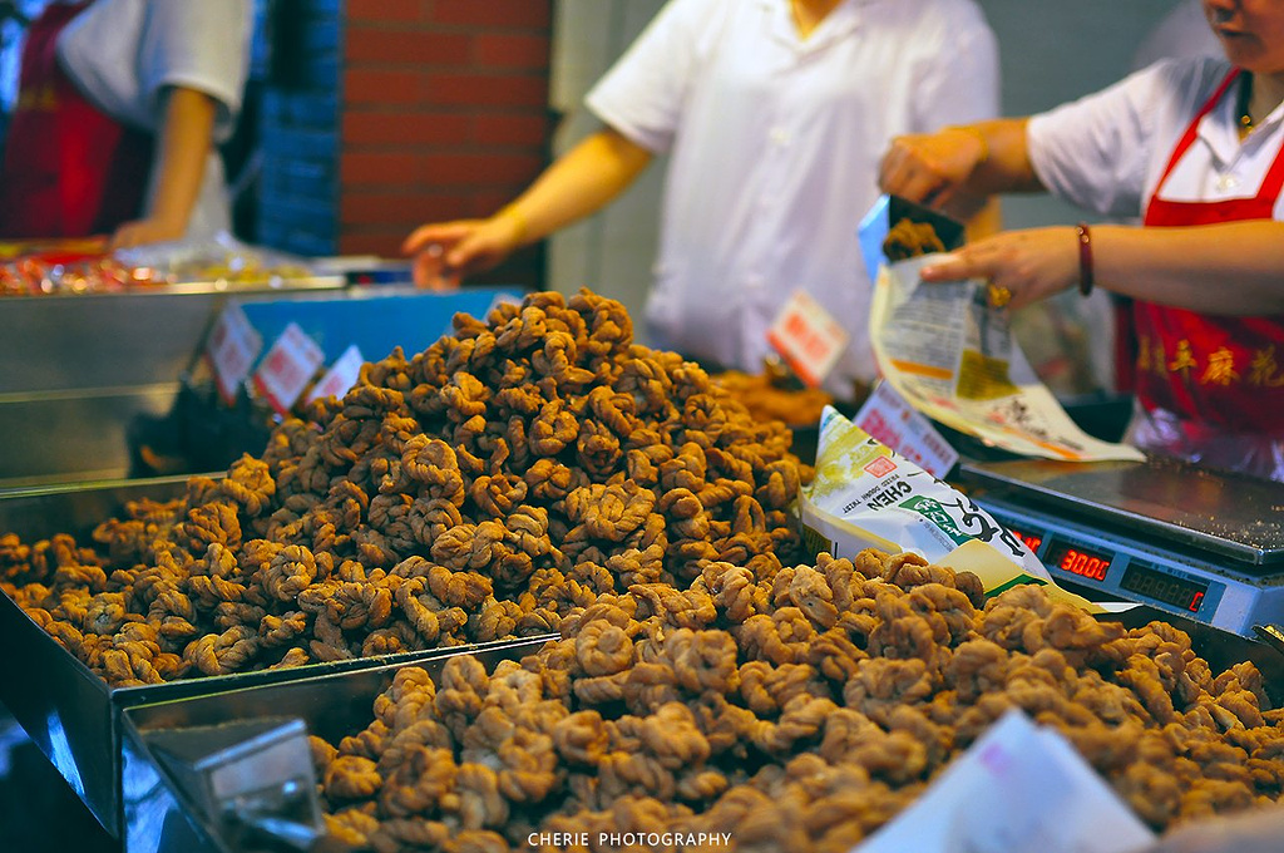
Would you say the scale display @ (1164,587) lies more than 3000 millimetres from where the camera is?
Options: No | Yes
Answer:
No
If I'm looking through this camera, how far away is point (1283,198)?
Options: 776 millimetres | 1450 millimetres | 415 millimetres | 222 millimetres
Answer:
1450 millimetres
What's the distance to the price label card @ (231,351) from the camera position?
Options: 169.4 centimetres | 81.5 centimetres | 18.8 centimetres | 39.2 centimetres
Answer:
169.4 centimetres
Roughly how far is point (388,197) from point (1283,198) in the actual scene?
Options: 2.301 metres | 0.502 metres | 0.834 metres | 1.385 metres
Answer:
1.385 metres
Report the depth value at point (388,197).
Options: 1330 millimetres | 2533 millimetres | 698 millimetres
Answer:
2533 millimetres
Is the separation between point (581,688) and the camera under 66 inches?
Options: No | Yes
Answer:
Yes
